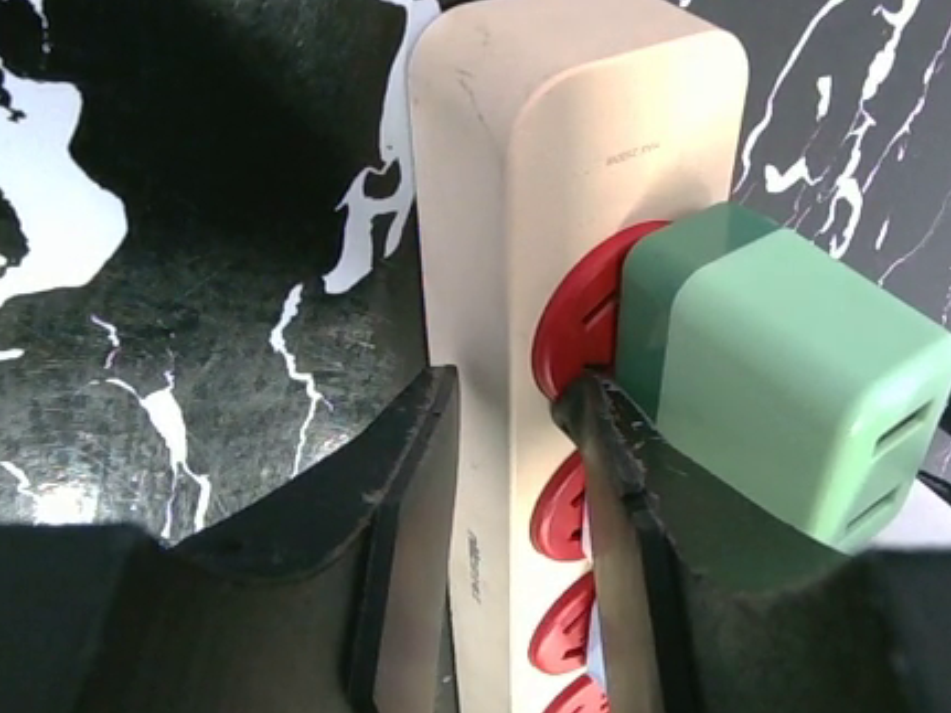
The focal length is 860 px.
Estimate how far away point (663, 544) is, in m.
0.076
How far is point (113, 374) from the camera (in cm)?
13.1
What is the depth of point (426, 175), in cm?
13.5
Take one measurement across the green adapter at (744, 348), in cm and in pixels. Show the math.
Physical size ≈ 5.2 cm
Opposite edges: (625, 272), (921, 461)
Apparent size = √((921 - 625)² + (461 - 272)²) = 351 px
